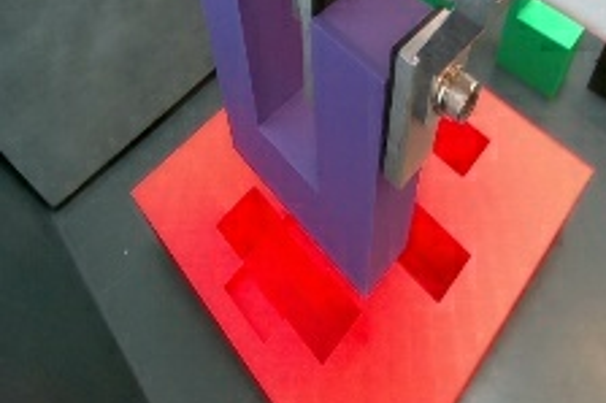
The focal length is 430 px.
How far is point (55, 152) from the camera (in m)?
0.357
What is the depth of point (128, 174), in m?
0.378
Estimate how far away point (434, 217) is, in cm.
27.9
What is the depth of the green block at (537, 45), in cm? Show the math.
Real size ≈ 6.1 cm
Edge pixels: (503, 28), (568, 61)
Size in the image = √((568 - 503)² + (61 - 28)²) = 73 px
Distance from the camera = focal length × real size / size in the image = 430 × 6.1 / 73 = 35.9 cm
